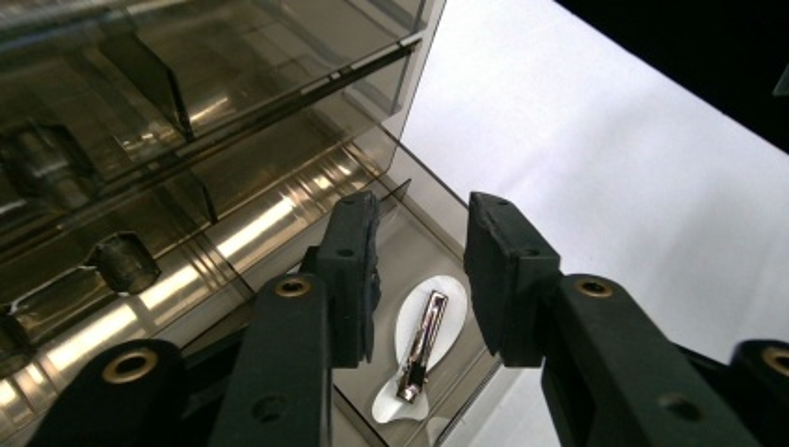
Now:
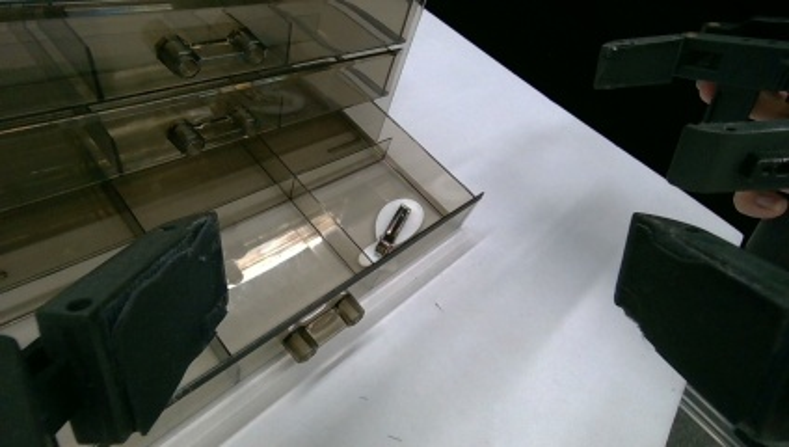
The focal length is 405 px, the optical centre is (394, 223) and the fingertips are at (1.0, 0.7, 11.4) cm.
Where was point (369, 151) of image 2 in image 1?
[381, 192]
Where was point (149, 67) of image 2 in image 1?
out of view
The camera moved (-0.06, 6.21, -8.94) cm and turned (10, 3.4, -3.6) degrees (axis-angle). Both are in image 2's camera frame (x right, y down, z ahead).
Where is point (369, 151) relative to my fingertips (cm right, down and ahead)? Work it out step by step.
Same point in image 1: (381, 192)
Lens distortion: small
Without the rotation = (381, 192) rotated by (-10, -3.4, 3.6) degrees = (357, 261)
Shift in y = 261 - 151 = 110 px
Pixels from centre = 261 - 223 = 38 px
Depth = (focal length * move down - pixels from centre * move ahead) / shift = (405 * 6.21 - 38 * (-8.94)) / 110 = (2515.05 - (-339.72)) / 110 = 2854.77 / 110 = 26.0 cm
Right of the camera = (x - centre x) * depth / focal length = (369 - 394) * 26.0 / 405 = -1.6 cm
Down from the camera = (y - centre y) * depth / focal length = (151 - 223) * 26.0 / 405 = -4.6 cm
From the fingertips = (right, down, depth) - fingertips = (-1.6, -4.6, 26.0) - (1.0, 0.7, 11.4) = (-2.6, -5.3, 14.6) cm
Between the fingers? no
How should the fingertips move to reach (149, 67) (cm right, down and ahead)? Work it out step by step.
Same point in image 1: out of view, so can't triangulate
Depth ~ 13.0 cm
Right of the camera = (x - centre x) * depth / focal length = (149 - 394) * 13.0 / 405 = -7.9 cm
Down from the camera = (y - centre y) * depth / focal length = (67 - 223) * 13.0 / 405 = -5.0 cm
From the fingertips = (right, down, depth) - fingertips = (-7.9, -5.0, 13.0) - (1.0, 0.7, 11.4) = (-8.9, -5.7, 1.6) cm
Between the fingers? no
